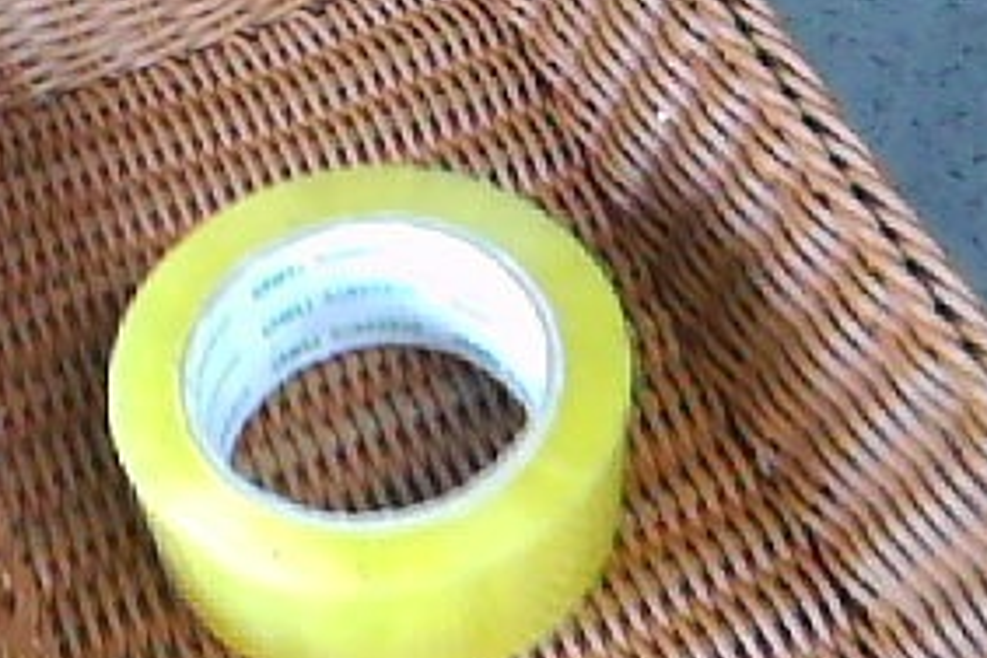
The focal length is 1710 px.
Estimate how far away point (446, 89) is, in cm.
46.4
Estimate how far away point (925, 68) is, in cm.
46.6
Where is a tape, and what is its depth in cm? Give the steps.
Position in the image: (337, 260)
Endpoints: (113, 430), (624, 430)
Size in the image = 624 - 113 = 511 px
True size: about 10.6 cm
Distance from the camera = focal length * true size / size in the image = 1710 * 10.6 / 511 = 35.5 cm
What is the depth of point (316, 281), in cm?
39.7
